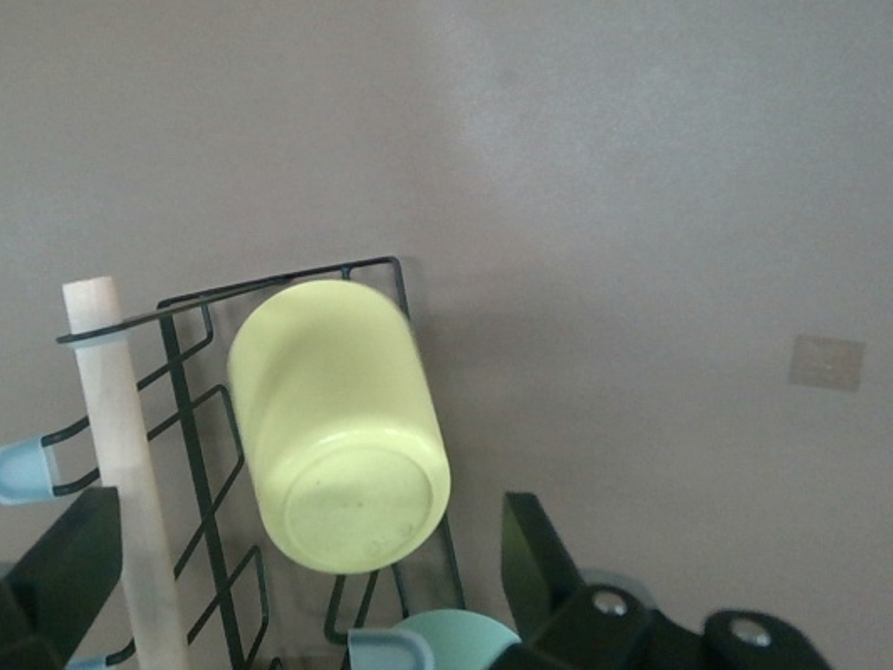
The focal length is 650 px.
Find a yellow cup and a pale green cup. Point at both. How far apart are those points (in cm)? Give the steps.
Yellow cup: at (341, 427), depth ~ 17.7 cm
Pale green cup: at (472, 642), depth ~ 24.0 cm
Offset in the image plane ~ 10.7 cm
Depth offset = 24.0 - 17.7 = 6.3 cm
Straight-line distance = sqrt(offset in the image plane**2 + depth offset**2) = sqrt(10.7**2 + 6.3**2) = 12.4 cm
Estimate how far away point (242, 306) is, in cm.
34.5
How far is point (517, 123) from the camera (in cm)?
31.5
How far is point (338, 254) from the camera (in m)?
0.334
